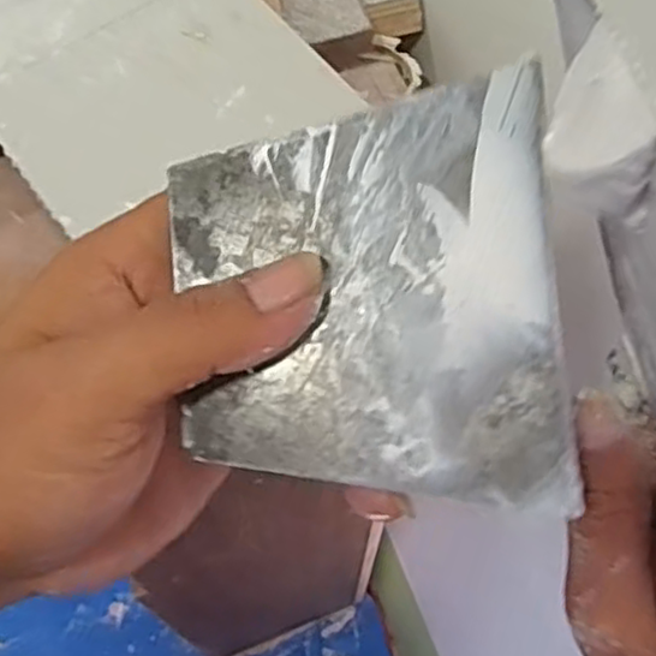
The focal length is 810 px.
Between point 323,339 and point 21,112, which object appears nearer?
point 323,339

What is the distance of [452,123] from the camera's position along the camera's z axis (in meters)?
0.20

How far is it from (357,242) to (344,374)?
0.03 metres

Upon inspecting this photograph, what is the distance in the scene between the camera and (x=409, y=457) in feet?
0.66

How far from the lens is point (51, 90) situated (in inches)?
17.82

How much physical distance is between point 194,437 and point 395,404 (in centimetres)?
5.2

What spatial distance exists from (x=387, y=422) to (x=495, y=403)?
0.089 feet

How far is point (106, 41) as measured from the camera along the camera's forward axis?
46.7 centimetres

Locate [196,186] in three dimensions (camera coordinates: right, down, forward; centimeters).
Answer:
(-3.3, -3.7, 21.1)

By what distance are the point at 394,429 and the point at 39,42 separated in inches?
14.66

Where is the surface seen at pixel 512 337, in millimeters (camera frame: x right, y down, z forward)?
(46, 2, 197)

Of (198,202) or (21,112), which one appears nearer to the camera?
(198,202)

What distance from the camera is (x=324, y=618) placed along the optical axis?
180.6 centimetres

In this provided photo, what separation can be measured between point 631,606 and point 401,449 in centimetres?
8.0

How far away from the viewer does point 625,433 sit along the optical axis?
0.22 metres

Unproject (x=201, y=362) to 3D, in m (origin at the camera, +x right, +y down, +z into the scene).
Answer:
(-0.029, 0.008, 0.192)

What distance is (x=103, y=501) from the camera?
0.19 meters

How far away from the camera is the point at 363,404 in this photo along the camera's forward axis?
202mm

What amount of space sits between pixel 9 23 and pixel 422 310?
382 mm

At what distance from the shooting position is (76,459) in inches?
7.29
